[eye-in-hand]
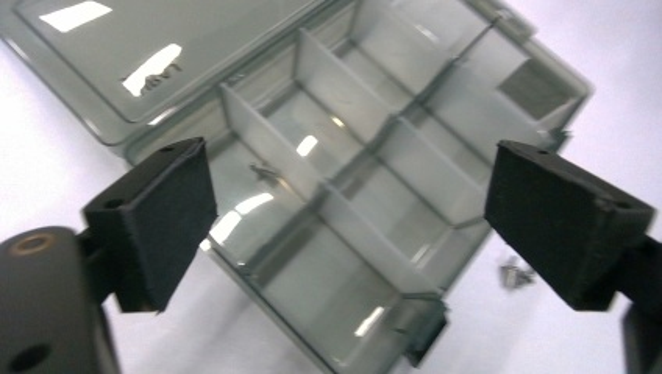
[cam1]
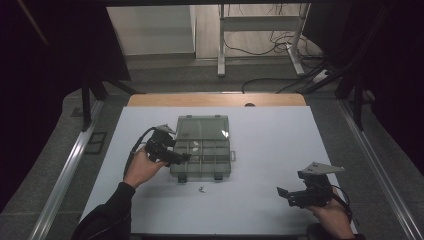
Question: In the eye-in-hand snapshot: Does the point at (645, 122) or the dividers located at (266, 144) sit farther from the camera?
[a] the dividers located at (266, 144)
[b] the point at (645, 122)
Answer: [b] the point at (645, 122)

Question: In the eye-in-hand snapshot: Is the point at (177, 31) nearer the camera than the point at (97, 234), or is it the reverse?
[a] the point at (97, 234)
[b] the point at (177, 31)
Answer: [a] the point at (97, 234)

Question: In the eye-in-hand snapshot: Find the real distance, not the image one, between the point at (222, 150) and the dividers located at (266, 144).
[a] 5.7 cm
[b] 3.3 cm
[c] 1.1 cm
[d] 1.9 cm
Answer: [b] 3.3 cm

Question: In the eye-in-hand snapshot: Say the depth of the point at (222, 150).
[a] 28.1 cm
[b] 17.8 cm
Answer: [b] 17.8 cm

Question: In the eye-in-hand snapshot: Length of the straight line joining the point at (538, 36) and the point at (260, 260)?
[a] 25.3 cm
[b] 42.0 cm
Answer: [a] 25.3 cm

